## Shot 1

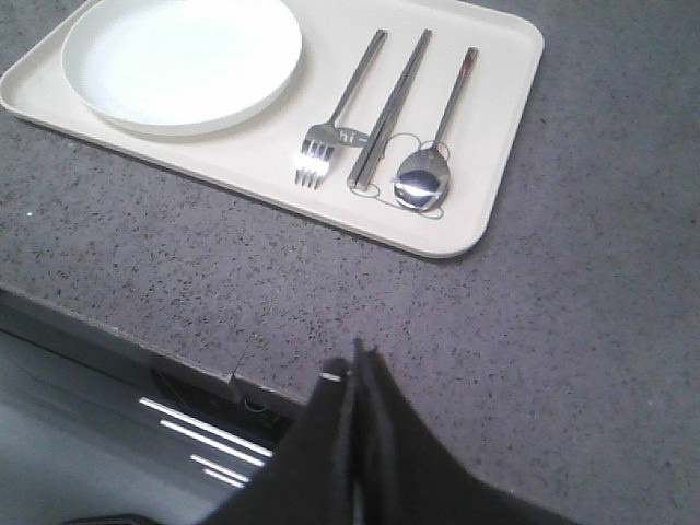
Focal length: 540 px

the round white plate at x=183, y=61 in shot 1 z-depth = 44 centimetres
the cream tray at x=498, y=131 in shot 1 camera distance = 41 centimetres
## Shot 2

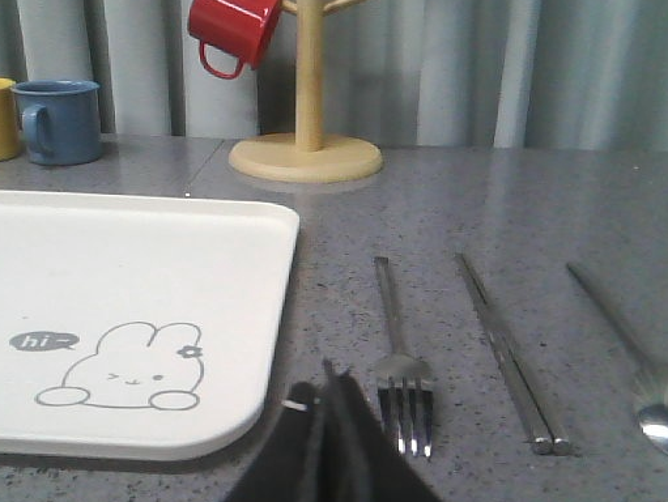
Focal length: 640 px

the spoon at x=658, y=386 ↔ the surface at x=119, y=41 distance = 60 centimetres
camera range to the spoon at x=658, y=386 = 30 centimetres
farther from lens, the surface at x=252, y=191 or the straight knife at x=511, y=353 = the surface at x=252, y=191
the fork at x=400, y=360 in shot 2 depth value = 29 centimetres
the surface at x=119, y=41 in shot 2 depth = 68 centimetres
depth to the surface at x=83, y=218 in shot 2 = 46 centimetres
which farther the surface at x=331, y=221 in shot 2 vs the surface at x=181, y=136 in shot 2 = the surface at x=181, y=136 in shot 2
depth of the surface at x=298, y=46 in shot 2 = 59 centimetres
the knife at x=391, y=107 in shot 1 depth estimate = 42 centimetres
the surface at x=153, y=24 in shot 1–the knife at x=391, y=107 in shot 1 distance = 22 centimetres
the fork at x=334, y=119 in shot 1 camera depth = 41 centimetres
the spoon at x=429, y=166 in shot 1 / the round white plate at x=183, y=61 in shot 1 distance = 22 centimetres
